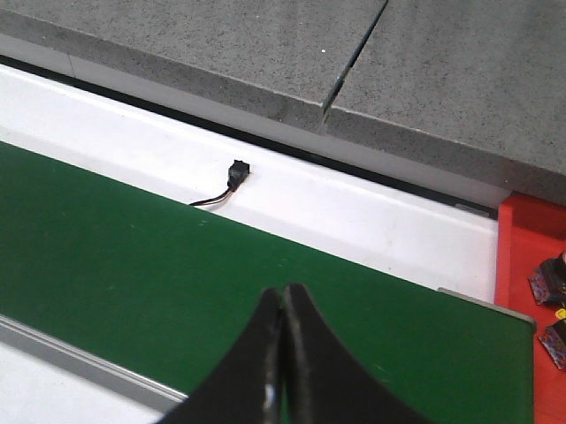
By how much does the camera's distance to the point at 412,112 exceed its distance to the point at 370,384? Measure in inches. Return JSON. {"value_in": 15.6}
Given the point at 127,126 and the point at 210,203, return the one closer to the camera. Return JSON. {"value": "point at 210,203"}
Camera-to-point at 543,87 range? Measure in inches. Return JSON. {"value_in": 20.3}
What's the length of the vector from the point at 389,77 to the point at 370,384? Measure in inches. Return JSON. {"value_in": 19.1}
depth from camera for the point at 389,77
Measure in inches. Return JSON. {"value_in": 20.1}
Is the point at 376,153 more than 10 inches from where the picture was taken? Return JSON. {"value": true}
